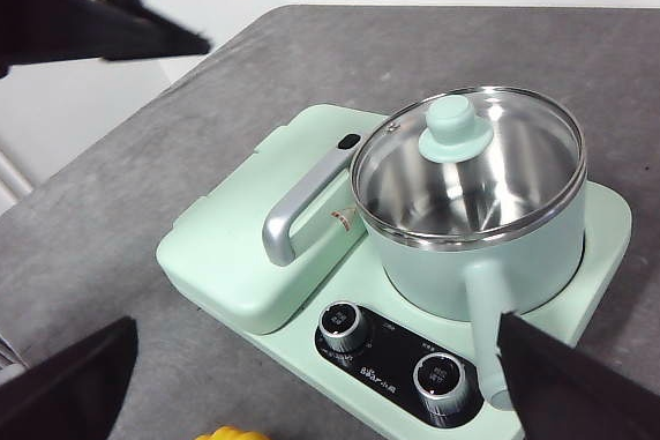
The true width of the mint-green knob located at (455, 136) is 0.043 metres.
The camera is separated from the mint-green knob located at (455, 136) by 0.333 metres.
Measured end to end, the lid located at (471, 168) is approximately 0.150 metres.
